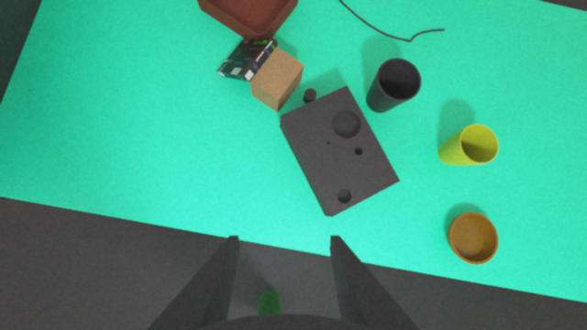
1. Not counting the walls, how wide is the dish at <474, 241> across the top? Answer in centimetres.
8
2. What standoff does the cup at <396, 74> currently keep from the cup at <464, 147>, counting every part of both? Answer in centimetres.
9
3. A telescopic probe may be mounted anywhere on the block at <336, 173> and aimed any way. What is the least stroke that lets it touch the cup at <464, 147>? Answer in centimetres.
11
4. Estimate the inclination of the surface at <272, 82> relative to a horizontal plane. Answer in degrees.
0
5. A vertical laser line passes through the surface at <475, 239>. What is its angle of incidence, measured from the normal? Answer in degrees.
0
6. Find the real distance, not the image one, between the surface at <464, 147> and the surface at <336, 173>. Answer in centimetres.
26
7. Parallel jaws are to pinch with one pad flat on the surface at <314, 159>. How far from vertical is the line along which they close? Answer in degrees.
0
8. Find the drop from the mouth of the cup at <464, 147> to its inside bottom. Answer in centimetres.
7
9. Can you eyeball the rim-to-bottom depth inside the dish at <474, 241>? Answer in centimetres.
2
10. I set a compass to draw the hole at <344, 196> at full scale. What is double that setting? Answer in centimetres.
2
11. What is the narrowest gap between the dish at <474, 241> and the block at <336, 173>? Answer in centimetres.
12
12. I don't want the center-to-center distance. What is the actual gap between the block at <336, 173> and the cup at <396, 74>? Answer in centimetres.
4
